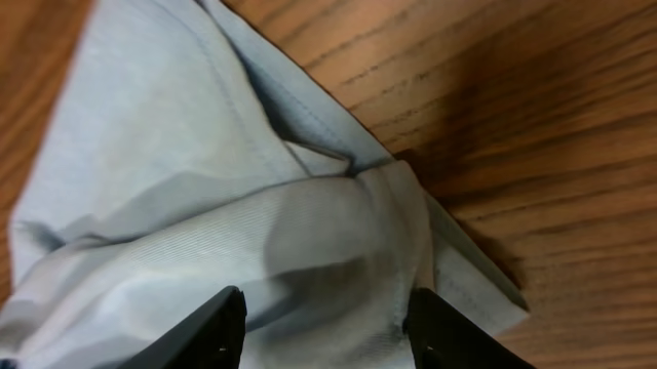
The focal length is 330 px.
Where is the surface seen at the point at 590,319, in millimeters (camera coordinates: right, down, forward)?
(89, 46, 110)

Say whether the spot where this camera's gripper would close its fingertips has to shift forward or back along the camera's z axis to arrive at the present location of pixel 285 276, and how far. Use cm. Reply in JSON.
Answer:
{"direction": "forward", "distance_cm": 1.9}

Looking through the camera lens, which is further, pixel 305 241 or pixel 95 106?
pixel 95 106

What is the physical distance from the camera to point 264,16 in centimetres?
10.6

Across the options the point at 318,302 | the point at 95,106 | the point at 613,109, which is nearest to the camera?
the point at 613,109

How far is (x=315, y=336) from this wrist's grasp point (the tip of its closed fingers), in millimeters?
24

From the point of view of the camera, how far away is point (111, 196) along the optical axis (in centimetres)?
14.5

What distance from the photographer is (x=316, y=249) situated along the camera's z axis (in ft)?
0.35

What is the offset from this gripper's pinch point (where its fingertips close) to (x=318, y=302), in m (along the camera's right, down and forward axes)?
(-0.002, 0.006, 0.017)

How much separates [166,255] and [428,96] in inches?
4.21

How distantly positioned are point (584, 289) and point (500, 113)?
6.5 cm

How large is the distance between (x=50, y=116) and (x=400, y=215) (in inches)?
6.30

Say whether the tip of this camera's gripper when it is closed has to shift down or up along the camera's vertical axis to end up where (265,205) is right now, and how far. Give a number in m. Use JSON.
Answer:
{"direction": "up", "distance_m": 0.027}

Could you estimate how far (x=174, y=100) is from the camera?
12.0 cm

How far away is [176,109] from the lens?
12.1 centimetres

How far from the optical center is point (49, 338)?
0.17 m

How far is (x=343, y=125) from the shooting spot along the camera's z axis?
0.11 m

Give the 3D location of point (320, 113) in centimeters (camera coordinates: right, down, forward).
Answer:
(-0.2, -2.3, 11.2)

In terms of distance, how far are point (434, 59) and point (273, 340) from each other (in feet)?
0.35

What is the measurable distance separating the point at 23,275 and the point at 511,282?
0.782 feet

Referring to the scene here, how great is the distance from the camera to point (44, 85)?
0.470 feet

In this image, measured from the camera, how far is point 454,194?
0.11m

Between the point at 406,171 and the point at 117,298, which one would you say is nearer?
the point at 406,171

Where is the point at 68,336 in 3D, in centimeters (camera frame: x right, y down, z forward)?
(-13.0, 7.8, 16.7)

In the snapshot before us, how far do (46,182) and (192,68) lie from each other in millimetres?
105

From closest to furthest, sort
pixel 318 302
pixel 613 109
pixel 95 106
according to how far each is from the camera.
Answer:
1. pixel 613 109
2. pixel 318 302
3. pixel 95 106

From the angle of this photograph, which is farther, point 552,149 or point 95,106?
point 95,106
